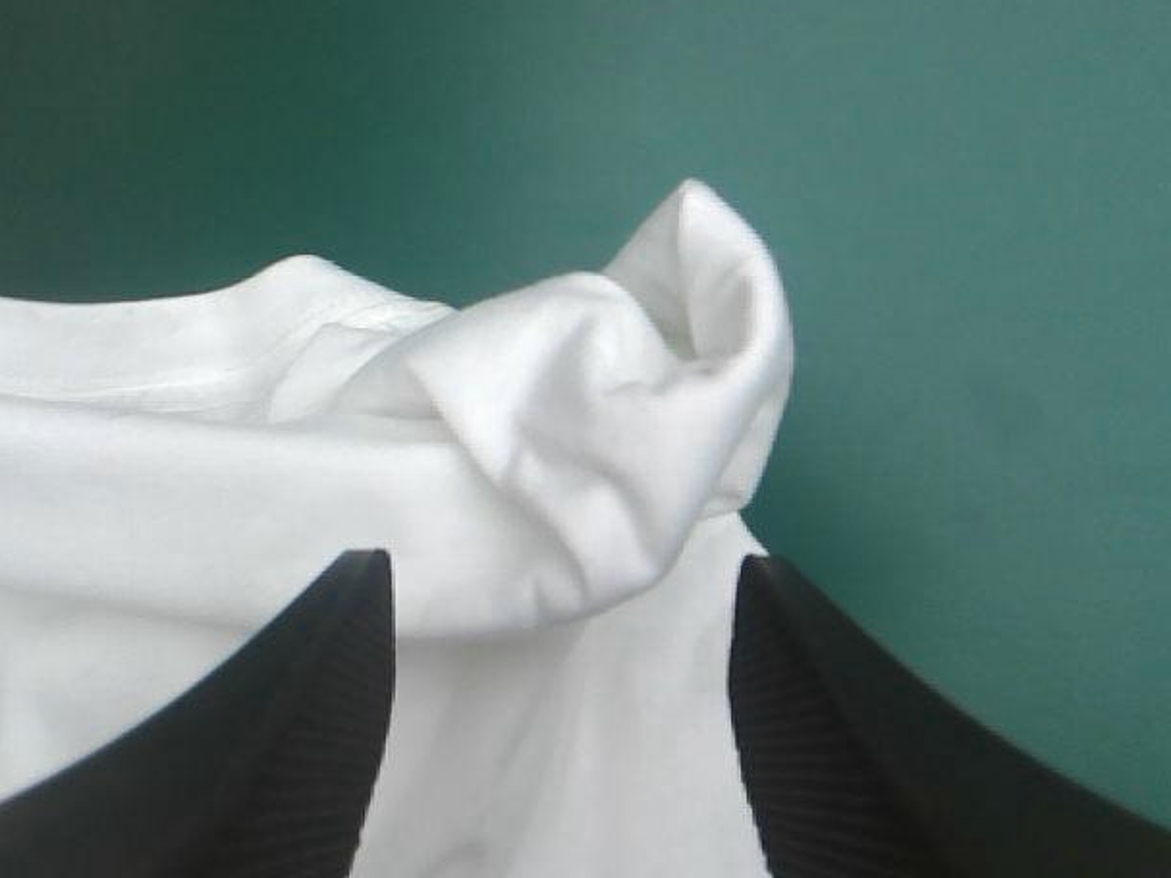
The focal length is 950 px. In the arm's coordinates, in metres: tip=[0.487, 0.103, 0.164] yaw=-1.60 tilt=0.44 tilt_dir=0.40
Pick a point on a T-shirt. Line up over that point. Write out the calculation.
T-shirt: at (170, 475)
Where the gripper would land: (578, 599)
Error right in the image ≈ -0.071 m
Error up in the image ≈ 0.014 m
Image right, in the arm's axes = (cos(yaw), sin(yaw)) = (cos(-1.60), sin(-1.60)) = (-0.029, -1.000)
Image up, in the arm's axes = (-sin(yaw), cos(yaw)) = (1.000, -0.029)
Move = error right × image right + error up × image up = -0.071 × (-0.029, -1.000) + 0.014 × (1.000, -0.029) = (0.016, 0.071) m
New position = tip + move = (0.487, 0.103) + (0.016, 0.071) = (0.503, 0.174) m
Length of the move = √(0.016² + 0.071²) = 0.073 m
Lined up to begin with (within 0.02 m)? 0.073 ≥ 0.02, so no
